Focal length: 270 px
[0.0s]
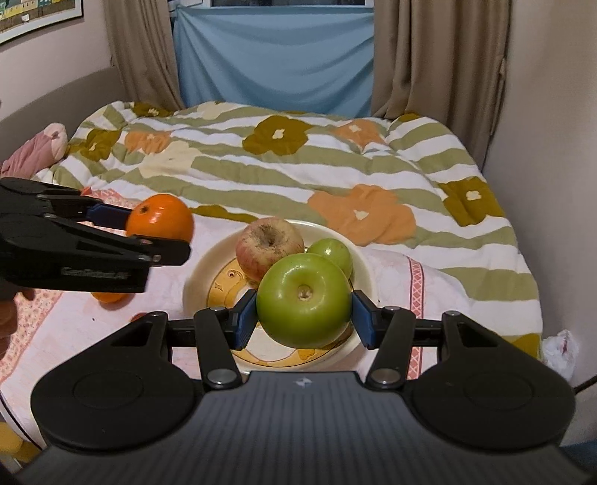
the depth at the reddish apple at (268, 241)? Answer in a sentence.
The reddish apple at (268, 241) appears at a camera distance of 27.8 centimeters.
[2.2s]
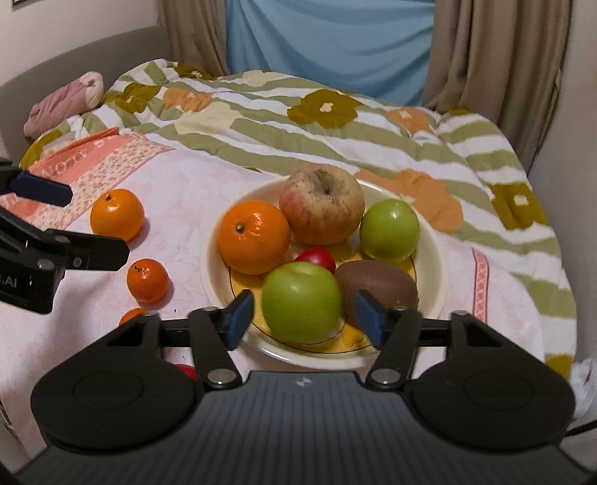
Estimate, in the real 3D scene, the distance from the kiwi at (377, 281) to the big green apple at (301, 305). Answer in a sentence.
Taking depth into account, the kiwi at (377, 281) and the big green apple at (301, 305) are 6.1 centimeters apart.
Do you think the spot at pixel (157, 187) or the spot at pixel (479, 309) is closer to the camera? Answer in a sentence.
When the spot at pixel (157, 187) and the spot at pixel (479, 309) are compared by distance to the camera, the closer is the spot at pixel (479, 309).
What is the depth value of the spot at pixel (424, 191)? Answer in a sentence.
The spot at pixel (424, 191) has a depth from the camera of 62.1 centimeters.
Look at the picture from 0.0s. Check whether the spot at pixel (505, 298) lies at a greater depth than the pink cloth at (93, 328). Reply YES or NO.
YES.
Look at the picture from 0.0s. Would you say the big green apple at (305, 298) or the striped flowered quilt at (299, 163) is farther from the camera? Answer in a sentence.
Of the big green apple at (305, 298) and the striped flowered quilt at (299, 163), the camera is farther from the striped flowered quilt.
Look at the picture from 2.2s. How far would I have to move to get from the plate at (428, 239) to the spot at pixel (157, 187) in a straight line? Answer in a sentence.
A string stretched from the plate at (428, 239) to the spot at pixel (157, 187) would measure 31.6 centimeters.
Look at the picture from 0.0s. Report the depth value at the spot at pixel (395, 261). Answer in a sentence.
The estimated depth of the spot at pixel (395, 261) from the camera is 34.3 centimeters.
